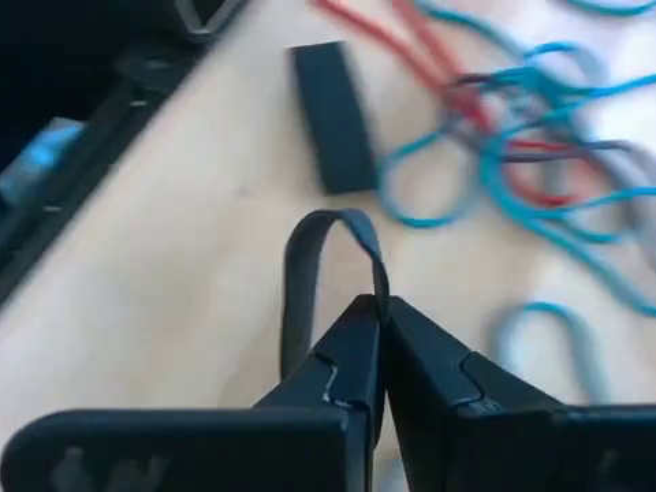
For the surface at (529,298) and the surface at (343,401), which is farther from the camera? Use a full sentence.
=> Of the surface at (529,298) and the surface at (343,401), the camera is farther from the surface at (529,298).
What's the camera's distance to the surface at (413,126) (cm)? Use a full sentence.
=> The depth at the surface at (413,126) is 15.6 cm.
Give the 3D distance separating the surface at (582,179) and the surface at (427,269). (in cm) Use a full sentence.
=> A straight line from the surface at (582,179) to the surface at (427,269) would be 6.4 cm long.
Checking: how far is the surface at (593,144) from my camera right now (cm)? Use a full sentence.
=> The camera's distance to the surface at (593,144) comes out to 15.1 cm.
does the camera sit more than 10 cm from the surface at (582,179)
Answer yes or no.
=> Yes.
How much distance separates the camera from the surface at (77,167) (cm)? Use a full sentence.
=> From the viewpoint of this photo, the surface at (77,167) is 15.0 cm away.
what is distance between the surface at (343,401) and the surface at (529,298)
(in cm) Use a full sentence.
=> The distance from the surface at (343,401) to the surface at (529,298) is 9.7 cm.
Camera-to-surface at (427,269) range (cm)? Use a full sentence.
=> The surface at (427,269) lies at roughly 13.9 cm from the camera.
